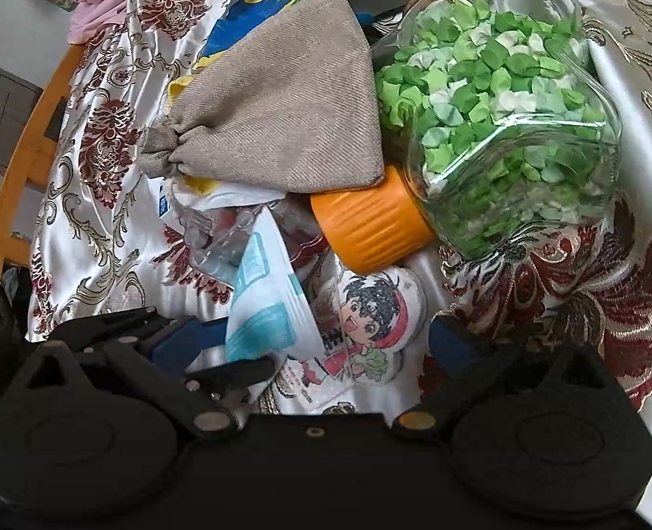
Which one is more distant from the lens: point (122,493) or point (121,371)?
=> Point (121,371).
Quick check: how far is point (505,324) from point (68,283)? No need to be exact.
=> 54 centimeters.
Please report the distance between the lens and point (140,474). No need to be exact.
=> 4 centimeters.
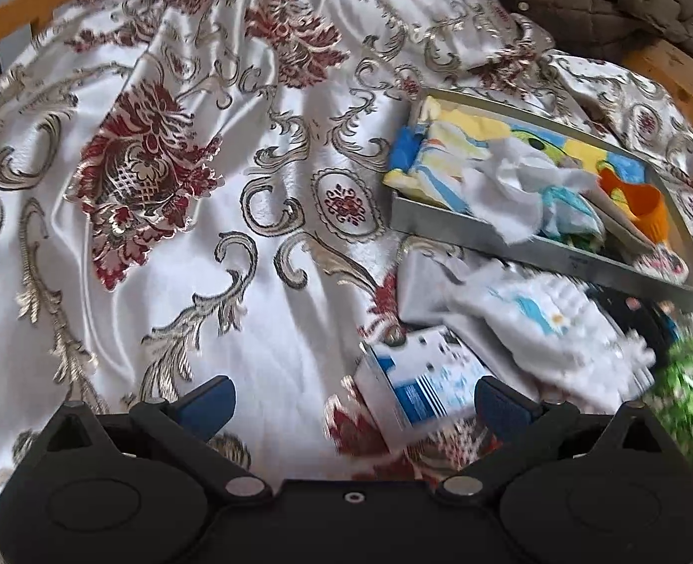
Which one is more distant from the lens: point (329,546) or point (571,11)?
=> Point (571,11).
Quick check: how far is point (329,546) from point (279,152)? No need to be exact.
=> 32 centimeters.
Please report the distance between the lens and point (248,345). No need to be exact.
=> 21 centimeters.
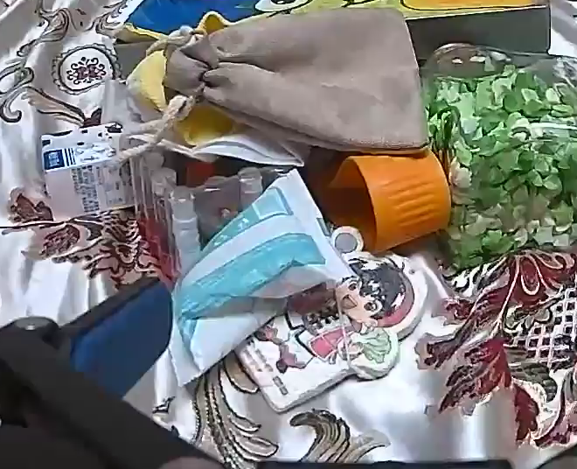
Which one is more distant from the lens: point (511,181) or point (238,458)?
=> Point (511,181).
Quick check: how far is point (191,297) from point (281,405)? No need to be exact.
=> 7 centimeters.
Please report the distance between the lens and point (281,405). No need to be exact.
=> 30 centimeters.
